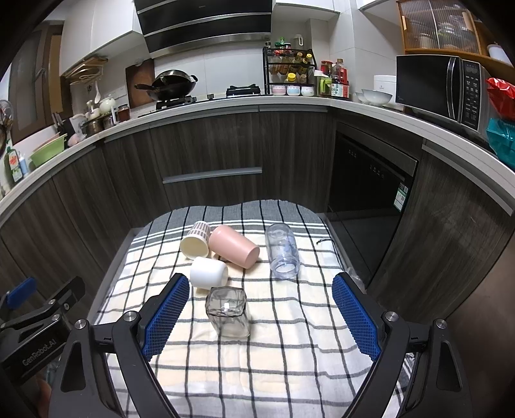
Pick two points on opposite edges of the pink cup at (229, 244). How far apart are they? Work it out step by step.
Physical span ≈ 12.0 cm
Endpoints: (211, 232), (255, 261)
Span in pixels = √((255 - 211)² + (261 - 232)²) = 53 px
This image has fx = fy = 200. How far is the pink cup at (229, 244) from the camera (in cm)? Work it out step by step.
Distance from the camera = focal length · physical span / span in pixels = 200 · 12.0 / 53 = 45.3 cm
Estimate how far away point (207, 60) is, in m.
1.085
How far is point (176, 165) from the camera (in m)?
1.022
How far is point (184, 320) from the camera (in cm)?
34.1
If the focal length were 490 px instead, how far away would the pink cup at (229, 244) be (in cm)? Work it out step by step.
Distance from the camera = focal length · physical span / span in pixels = 490 · 12.0 / 53 = 110.9 cm
